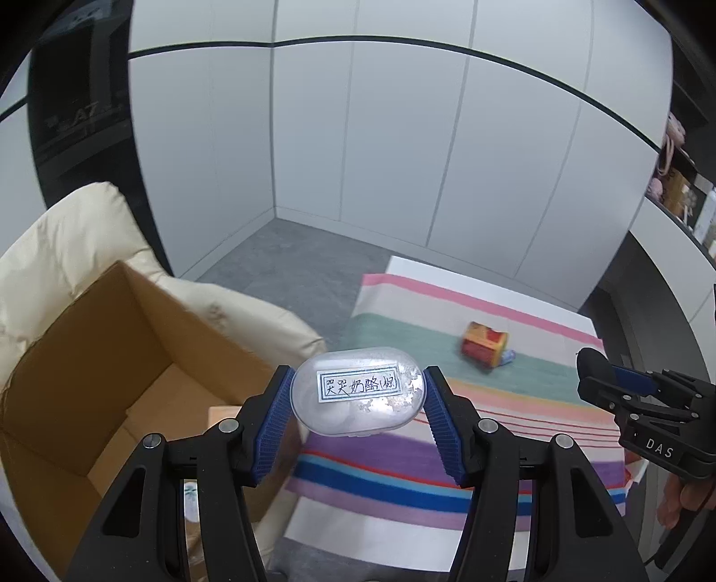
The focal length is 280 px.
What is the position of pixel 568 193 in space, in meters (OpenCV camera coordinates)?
(0.872, -0.452, 0.804)

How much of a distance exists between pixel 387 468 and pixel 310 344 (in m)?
0.188

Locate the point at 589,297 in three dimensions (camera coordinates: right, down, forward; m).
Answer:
(1.522, -0.036, 1.299)

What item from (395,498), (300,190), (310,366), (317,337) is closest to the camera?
(310,366)

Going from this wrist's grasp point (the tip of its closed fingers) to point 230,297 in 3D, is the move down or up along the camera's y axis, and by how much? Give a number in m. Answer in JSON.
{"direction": "up", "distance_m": 0.043}

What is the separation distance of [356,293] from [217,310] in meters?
0.833

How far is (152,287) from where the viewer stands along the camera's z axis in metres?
0.225

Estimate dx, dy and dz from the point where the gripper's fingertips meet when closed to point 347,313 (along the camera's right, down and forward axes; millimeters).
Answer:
(-31, 3, 951)

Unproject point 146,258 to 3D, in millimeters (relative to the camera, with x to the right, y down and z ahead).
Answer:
(-374, -81, 382)

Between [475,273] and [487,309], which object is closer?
[487,309]

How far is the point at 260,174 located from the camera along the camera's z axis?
1269 millimetres

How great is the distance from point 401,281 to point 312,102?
1.044 metres

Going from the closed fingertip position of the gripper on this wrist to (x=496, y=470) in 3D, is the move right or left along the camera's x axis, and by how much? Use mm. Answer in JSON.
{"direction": "right", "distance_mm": 37}

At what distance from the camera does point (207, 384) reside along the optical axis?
0.351m

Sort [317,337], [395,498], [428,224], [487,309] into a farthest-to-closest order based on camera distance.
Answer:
[428,224]
[487,309]
[317,337]
[395,498]

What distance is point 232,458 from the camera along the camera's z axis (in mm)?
63

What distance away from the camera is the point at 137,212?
0.708 meters

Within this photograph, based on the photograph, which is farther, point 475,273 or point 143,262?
point 475,273

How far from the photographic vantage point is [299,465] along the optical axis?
0.958ft

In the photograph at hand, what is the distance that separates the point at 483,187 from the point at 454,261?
0.406 m

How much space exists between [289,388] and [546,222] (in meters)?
1.246

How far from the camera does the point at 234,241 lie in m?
1.308

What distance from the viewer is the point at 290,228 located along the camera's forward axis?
147.4cm

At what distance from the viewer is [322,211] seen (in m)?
1.406

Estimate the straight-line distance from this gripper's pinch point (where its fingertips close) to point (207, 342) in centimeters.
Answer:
17.2

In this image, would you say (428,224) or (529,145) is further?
(428,224)

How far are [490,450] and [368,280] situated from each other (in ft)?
1.598
